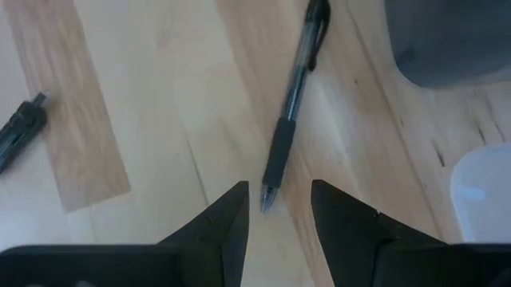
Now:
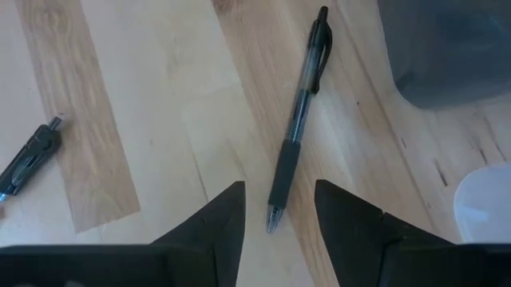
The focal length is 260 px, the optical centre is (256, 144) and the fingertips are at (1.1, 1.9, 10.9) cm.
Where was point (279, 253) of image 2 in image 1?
[272, 232]
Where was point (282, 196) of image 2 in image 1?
[277, 176]
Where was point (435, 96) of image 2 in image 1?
[435, 72]
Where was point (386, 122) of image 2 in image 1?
[385, 101]
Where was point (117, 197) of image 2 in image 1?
[107, 176]
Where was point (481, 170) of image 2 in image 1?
[479, 150]
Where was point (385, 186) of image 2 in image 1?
[381, 166]
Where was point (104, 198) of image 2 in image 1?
[93, 178]
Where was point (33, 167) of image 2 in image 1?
[16, 145]
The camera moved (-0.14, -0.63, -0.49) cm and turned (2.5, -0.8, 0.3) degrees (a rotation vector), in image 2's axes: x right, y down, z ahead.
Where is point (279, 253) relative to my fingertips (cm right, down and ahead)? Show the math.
In image 1: (272, 232)
Lens distortion: small
Without the rotation = (272, 232) rotated by (-2.5, 0.8, -0.3) degrees = (276, 245)
Disparity in y = 245 - 253 = -8 px, too small to triangulate
Depth: about 15.6 cm
Right of the camera = (x - centre x) * depth / focal length = (279 - 256) * 15.6 / 260 = 1.4 cm
Down from the camera = (y - centre y) * depth / focal length = (253 - 144) * 15.6 / 260 = 6.5 cm
From the fingertips = (right, down, depth) - fingertips = (1.4, 6.5, 15.6) - (1.1, 1.9, 10.9) = (0.3, 4.6, 4.7) cm
If I closed now, would that point be between the fingertips? no
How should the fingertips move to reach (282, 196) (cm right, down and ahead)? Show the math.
In image 1: (277, 176)
Lens distortion: small
Without the rotation = (277, 176) rotated by (-2.5, 0.8, -0.3) degrees = (281, 188)
Disparity in y = 188 - 196 = -8 px, too small to triangulate
Depth: about 15.4 cm
Right of the camera = (x - centre x) * depth / focal length = (282 - 256) * 15.4 / 260 = 1.5 cm
Down from the camera = (y - centre y) * depth / focal length = (196 - 144) * 15.4 / 260 = 3.1 cm
From the fingertips = (right, down, depth) - fingertips = (1.5, 3.1, 15.4) - (1.1, 1.9, 10.9) = (0.4, 1.2, 4.5) cm
If I closed now, would that point be between the fingertips? no
